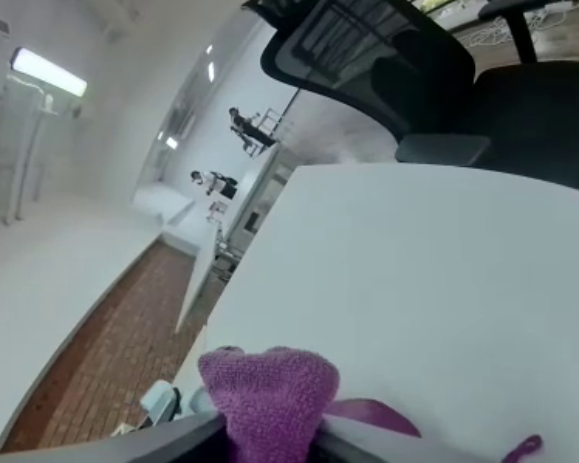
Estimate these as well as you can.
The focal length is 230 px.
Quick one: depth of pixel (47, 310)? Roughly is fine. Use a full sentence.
From the viewpoint of this photo, pixel (47, 310) is 102 cm away.
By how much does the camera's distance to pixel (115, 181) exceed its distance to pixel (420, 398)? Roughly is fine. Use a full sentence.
Depth-wise, pixel (115, 181) exceeds pixel (420, 398) by 305 cm.
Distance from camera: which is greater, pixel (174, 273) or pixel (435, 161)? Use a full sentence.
Checking pixel (174, 273) against pixel (435, 161), the farther from the camera turns out to be pixel (174, 273).
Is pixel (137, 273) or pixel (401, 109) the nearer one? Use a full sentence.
Of pixel (137, 273) and pixel (401, 109), the lower depth value goes to pixel (401, 109).
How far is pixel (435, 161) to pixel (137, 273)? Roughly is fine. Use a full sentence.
Going straight from pixel (435, 161) to pixel (137, 273) covers 279 cm.
